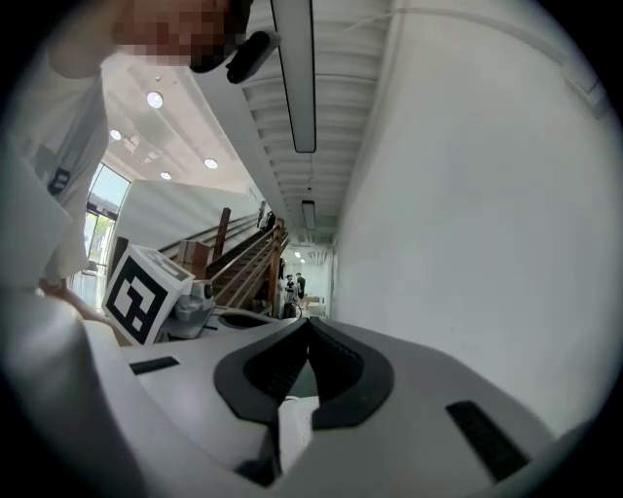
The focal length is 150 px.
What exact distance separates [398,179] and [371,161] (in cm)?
53.9

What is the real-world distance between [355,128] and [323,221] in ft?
7.364

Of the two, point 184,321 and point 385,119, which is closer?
point 184,321

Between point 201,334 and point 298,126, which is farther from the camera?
point 298,126

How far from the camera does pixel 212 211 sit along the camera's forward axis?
279.5 centimetres

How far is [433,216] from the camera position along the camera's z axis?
16.83 inches

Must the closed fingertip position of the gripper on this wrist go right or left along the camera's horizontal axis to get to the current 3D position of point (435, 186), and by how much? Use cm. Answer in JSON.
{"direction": "right", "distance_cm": 44.3}

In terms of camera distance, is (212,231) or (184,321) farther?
(212,231)

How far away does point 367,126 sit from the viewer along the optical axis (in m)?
1.086

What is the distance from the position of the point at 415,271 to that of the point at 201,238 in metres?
3.211

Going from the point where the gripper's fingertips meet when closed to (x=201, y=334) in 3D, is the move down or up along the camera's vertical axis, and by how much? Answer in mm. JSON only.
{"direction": "down", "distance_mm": 25}

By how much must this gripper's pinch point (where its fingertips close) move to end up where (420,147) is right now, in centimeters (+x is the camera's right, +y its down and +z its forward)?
(45.6, -47.1, 34.9)

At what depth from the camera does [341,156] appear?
5.172 feet

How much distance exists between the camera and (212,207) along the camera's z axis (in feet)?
9.121

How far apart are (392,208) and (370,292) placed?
2.049ft

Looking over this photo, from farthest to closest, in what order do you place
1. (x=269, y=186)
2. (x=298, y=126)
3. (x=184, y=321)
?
(x=269, y=186)
(x=298, y=126)
(x=184, y=321)

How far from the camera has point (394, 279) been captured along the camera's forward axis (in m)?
0.699

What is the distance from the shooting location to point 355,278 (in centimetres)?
150.2

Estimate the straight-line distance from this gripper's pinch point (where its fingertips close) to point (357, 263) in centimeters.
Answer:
144.4

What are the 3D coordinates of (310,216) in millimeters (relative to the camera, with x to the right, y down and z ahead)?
(-21, -561, 2551)

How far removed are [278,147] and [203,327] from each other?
188.8cm

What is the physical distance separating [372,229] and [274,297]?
219.8cm

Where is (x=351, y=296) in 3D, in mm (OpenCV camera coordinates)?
(465, 549, 1612)

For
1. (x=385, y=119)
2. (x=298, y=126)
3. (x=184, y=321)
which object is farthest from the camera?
(x=298, y=126)

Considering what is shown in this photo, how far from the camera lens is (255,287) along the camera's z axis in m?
2.181

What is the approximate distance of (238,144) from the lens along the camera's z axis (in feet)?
4.010

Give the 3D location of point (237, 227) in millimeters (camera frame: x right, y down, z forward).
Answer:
(-1989, -570, 3694)
